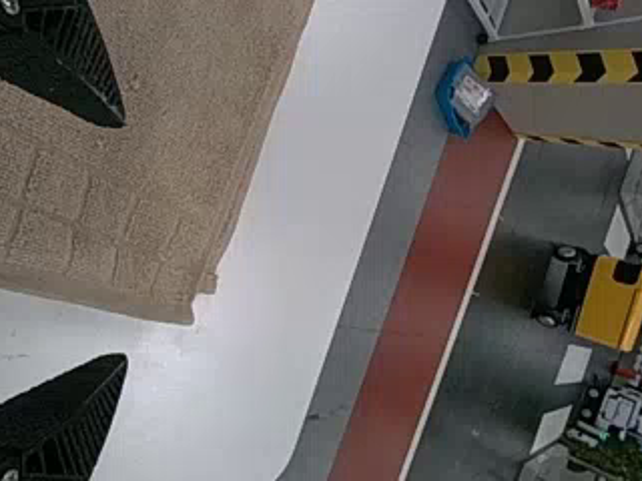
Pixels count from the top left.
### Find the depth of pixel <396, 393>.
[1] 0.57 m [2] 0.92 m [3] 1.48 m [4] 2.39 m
4

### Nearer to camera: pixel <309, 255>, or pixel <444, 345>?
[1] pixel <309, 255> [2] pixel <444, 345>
1

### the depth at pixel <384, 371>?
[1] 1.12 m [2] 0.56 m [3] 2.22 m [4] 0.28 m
3

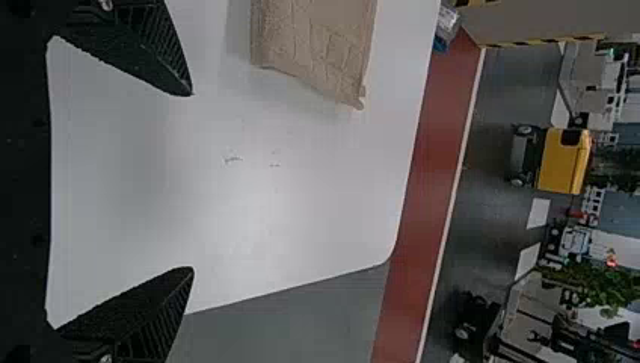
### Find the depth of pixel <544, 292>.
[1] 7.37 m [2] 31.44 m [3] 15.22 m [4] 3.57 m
1

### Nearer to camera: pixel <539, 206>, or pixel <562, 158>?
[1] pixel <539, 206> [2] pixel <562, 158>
2

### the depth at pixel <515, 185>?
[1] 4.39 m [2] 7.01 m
1

